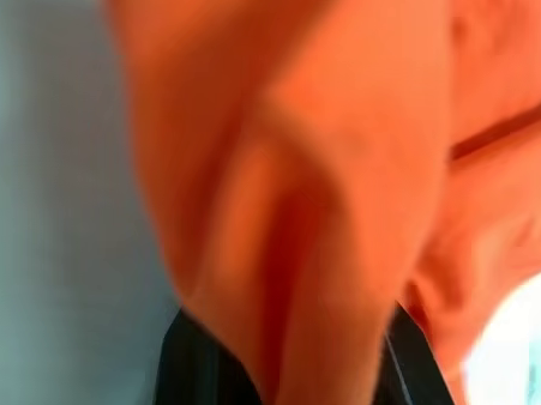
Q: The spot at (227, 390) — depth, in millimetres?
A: Roughly 59 millimetres.
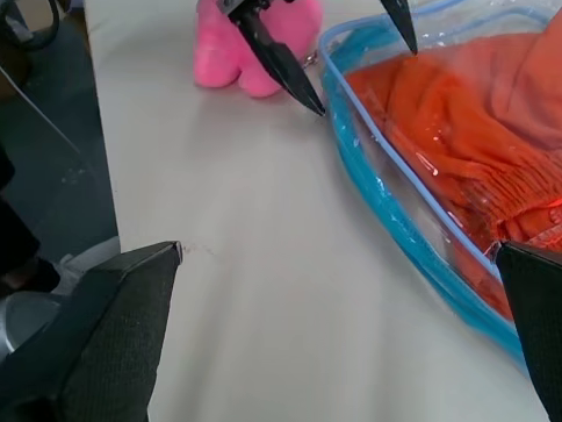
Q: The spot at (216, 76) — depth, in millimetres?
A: Roughly 318 millimetres.
